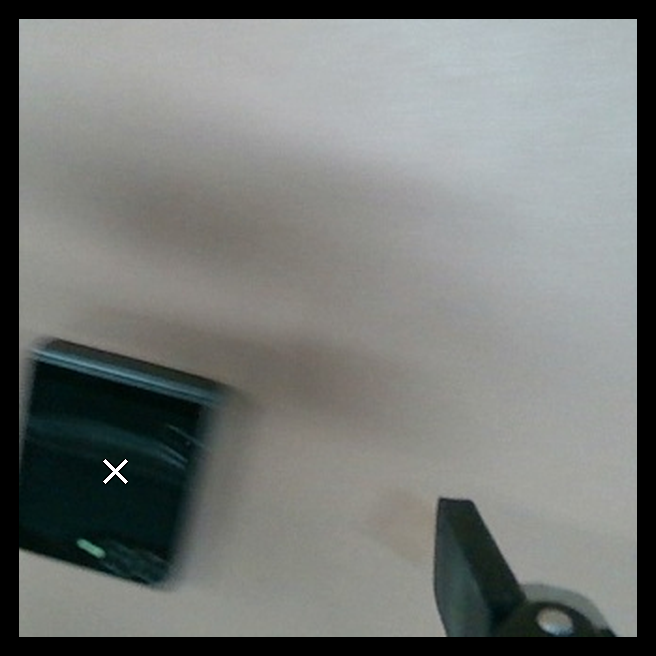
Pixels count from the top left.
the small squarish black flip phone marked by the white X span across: 6.9 centimetres
